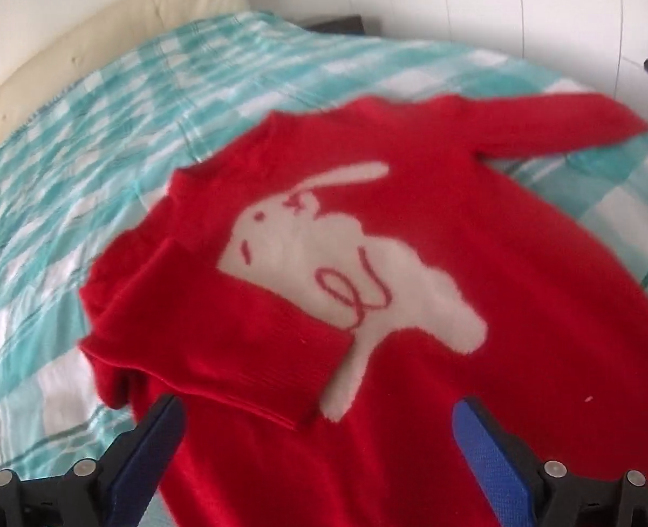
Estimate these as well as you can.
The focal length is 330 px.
[request] Estimate the distance that separates pixel (171, 279) and pixel (444, 373). Report lengths in centimeters.
[reply] About 19.4 cm
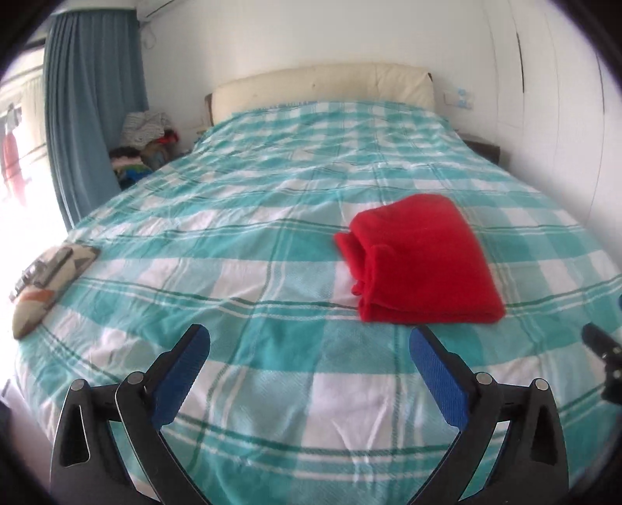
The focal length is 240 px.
[request] Estimate the distance that separates pixel (240, 271) and pixel (303, 450). Report lengths in centimeters.
[reply] About 26.0 cm
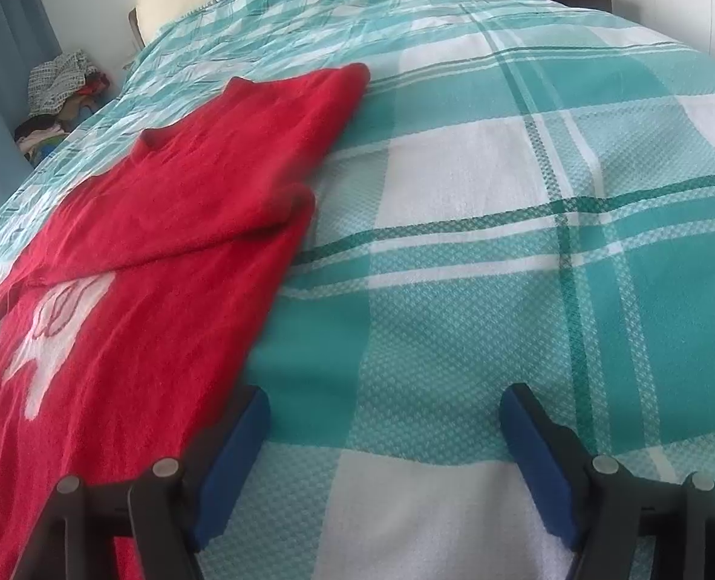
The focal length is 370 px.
[request] Estimate the distance that separates pixel (623, 316) and pixel (78, 310). Report lengths in centimeters.
[reply] About 27.7 cm
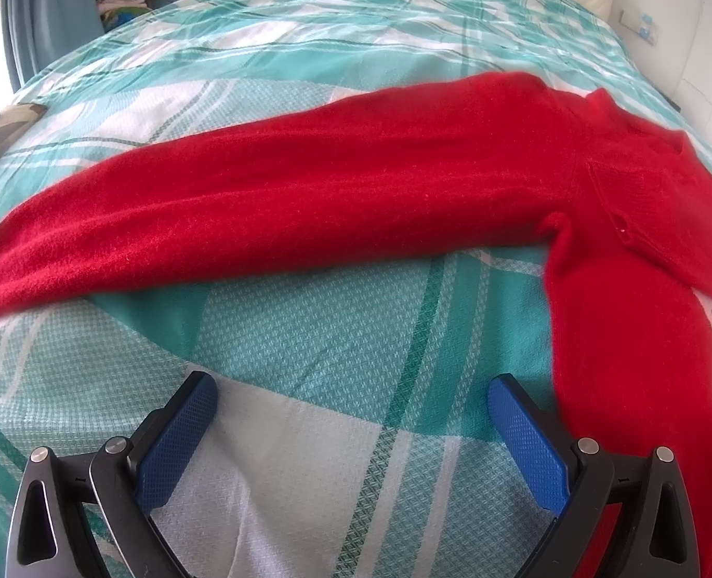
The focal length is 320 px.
[request] Estimate the distance that separates pixel (480, 406) and pixel (268, 155). Report lengths in centimeters.
[reply] About 13.4 cm
